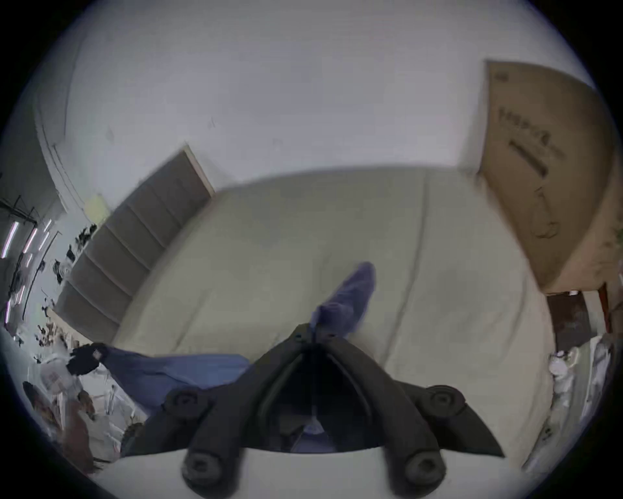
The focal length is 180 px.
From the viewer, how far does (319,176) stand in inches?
30.17

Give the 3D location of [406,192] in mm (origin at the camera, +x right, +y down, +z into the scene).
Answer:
(316, -191, 545)

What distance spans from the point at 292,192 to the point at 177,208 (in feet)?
2.259

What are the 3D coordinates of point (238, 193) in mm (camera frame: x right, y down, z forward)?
(-400, -310, 928)

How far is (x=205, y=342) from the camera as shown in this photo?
375 millimetres

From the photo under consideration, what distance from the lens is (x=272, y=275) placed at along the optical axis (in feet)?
1.523

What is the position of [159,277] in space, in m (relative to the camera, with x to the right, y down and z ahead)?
(-0.677, 0.122, 0.633)

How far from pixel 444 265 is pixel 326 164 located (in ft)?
2.158

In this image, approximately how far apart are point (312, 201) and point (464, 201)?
525 millimetres

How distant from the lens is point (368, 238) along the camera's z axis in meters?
0.457

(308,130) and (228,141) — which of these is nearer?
(308,130)

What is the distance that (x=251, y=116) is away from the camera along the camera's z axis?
26.66 inches

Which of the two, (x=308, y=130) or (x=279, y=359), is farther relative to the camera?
(x=308, y=130)

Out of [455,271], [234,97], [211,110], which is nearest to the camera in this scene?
[455,271]

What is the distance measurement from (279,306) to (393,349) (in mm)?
253

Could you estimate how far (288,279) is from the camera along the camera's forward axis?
1.453 feet

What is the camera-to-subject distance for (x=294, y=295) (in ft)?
1.334

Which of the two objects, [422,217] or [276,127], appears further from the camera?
[276,127]

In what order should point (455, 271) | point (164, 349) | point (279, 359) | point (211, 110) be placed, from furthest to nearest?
point (211, 110) → point (164, 349) → point (455, 271) → point (279, 359)

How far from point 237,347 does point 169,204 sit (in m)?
0.888

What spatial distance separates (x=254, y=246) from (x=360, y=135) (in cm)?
59.6

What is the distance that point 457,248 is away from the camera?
1.173ft

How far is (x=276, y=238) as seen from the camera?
0.557m
